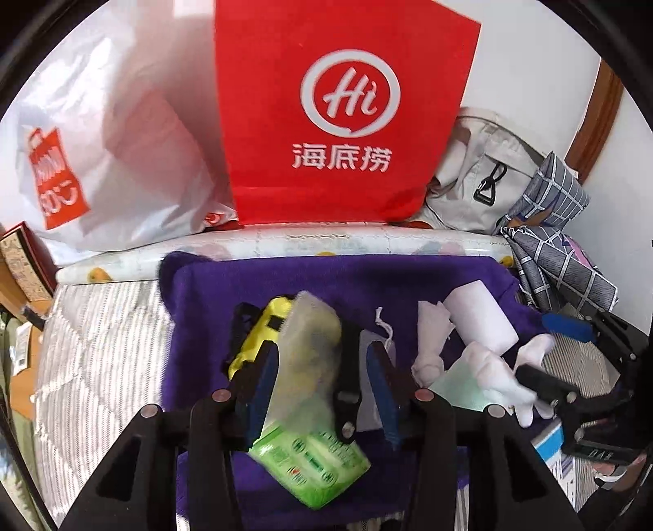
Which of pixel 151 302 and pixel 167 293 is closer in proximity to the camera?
pixel 167 293

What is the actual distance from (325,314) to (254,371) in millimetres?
84

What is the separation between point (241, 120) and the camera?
175 millimetres

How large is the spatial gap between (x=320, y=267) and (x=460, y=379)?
15.4 centimetres

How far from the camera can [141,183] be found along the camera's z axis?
0.160m

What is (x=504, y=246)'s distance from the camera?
266 mm

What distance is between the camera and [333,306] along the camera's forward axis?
22.4cm

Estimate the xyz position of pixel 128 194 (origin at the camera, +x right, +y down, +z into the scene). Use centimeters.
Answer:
(-16.7, -7.7, 15.7)

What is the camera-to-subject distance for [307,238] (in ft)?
0.742

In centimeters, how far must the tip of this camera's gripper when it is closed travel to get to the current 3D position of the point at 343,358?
4.3

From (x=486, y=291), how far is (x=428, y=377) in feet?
0.379

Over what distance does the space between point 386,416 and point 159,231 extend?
0.245m

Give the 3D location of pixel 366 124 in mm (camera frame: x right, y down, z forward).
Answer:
(39, -143, 190)

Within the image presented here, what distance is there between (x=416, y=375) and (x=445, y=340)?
0.053m

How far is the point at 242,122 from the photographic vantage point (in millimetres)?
176

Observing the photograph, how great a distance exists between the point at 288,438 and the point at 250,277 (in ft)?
0.423

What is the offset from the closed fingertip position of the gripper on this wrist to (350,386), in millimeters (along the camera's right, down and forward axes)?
(19, 35, 30)

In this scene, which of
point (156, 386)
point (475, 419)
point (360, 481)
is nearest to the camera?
point (475, 419)

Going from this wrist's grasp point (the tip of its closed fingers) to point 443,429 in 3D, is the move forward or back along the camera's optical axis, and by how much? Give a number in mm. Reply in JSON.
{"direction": "back", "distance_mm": 72}

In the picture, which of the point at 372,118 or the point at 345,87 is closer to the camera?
the point at 345,87

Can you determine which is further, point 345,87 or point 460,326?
point 460,326

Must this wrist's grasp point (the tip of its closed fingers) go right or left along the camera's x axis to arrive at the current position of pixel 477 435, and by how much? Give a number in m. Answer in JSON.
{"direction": "right", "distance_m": 0.049}

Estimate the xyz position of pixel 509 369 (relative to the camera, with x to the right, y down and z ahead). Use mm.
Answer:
(150, 68, 151)

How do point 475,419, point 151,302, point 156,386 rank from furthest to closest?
point 151,302 > point 156,386 > point 475,419

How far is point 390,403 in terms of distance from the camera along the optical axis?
0.251 feet

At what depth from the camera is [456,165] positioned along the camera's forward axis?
0.856 ft

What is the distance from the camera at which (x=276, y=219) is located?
274 millimetres
